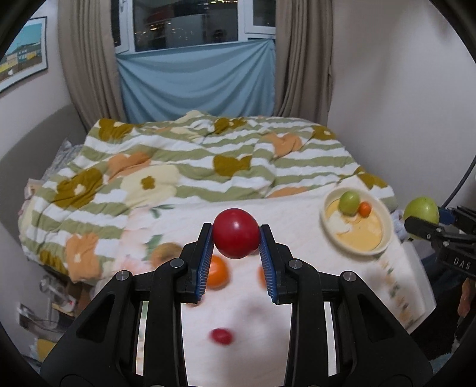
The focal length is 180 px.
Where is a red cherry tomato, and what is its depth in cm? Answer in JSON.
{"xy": [235, 233], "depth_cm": 10.3}
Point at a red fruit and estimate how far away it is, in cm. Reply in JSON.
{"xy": [222, 336], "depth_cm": 19.4}
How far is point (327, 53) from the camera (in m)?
1.003
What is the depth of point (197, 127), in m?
1.105
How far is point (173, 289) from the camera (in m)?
0.060
